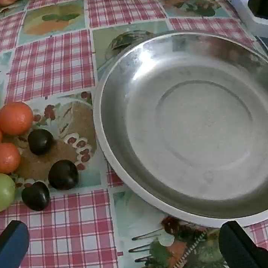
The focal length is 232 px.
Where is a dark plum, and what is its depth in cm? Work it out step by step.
Pixel: (36, 195)
Edge pixels: (30, 185), (43, 210)
Apparent span = √((43 - 30)² + (210 - 185)²) = 28 px
Actual span ≈ 2.5 cm
Depth = focal length × actual span / apparent span = 232 × 2.5 / 28 = 20.7 cm
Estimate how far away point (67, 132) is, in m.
0.236
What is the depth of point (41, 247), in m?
0.188
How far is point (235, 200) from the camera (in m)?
0.190
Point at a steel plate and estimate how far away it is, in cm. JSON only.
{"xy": [203, 128], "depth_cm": 22.7}
